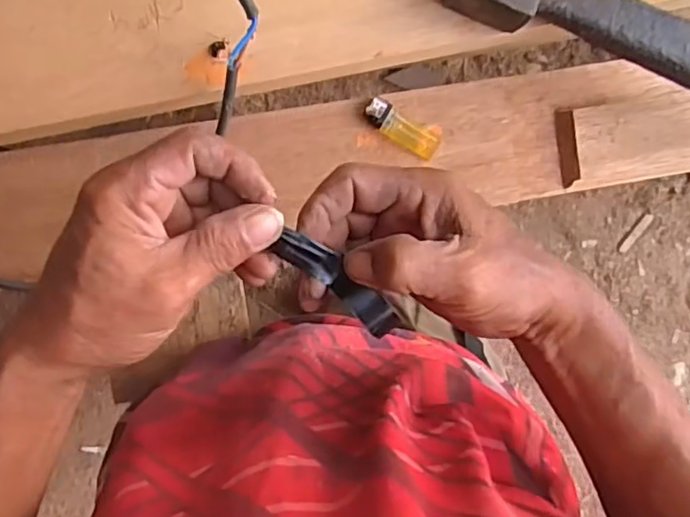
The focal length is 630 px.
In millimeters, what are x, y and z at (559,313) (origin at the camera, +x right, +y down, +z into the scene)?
(108, 28, 322)

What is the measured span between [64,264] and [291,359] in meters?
0.168

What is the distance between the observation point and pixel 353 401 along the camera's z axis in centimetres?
36.6

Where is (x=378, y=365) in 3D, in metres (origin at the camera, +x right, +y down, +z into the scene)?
(0.021, 0.070, 0.414)

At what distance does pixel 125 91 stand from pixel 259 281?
201 millimetres

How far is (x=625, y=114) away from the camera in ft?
1.761

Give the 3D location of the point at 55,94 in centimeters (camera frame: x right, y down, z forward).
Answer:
(-19.9, -11.3, 42.1)

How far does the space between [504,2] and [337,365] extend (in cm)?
26.4

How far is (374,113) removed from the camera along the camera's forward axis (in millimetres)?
494

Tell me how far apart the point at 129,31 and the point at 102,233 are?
212mm

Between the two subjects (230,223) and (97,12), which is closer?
(230,223)

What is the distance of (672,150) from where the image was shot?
0.544 meters

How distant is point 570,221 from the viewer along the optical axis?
1.375 meters

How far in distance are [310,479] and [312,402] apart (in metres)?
0.071

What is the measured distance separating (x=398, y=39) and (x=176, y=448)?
306 mm

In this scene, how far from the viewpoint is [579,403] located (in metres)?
0.344

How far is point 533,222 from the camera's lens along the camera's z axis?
54.04 inches

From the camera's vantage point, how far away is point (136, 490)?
0.985ft

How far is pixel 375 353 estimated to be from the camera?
0.436 metres
